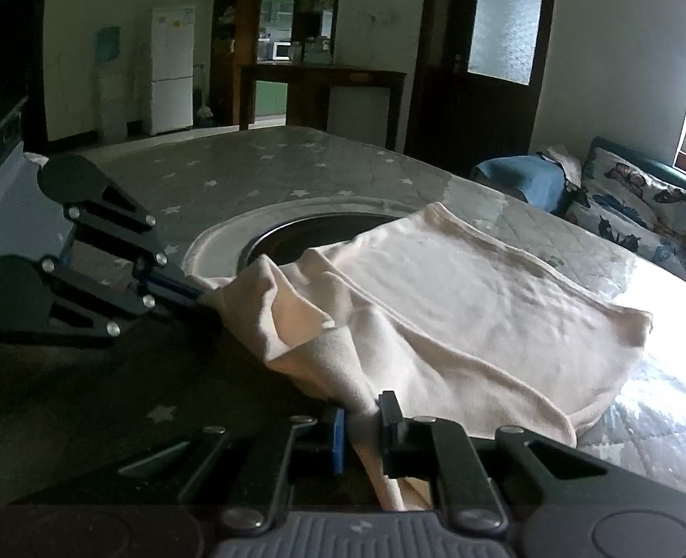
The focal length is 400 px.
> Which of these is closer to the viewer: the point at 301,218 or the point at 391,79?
point at 301,218
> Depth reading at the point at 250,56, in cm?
413
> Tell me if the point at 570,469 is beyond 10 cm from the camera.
No
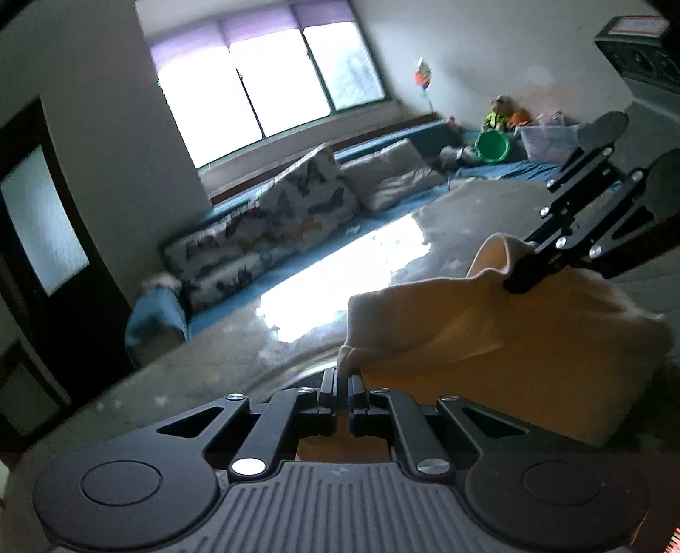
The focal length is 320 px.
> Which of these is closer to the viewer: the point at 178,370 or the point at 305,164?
point at 178,370
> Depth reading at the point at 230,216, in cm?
164
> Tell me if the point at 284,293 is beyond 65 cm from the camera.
No
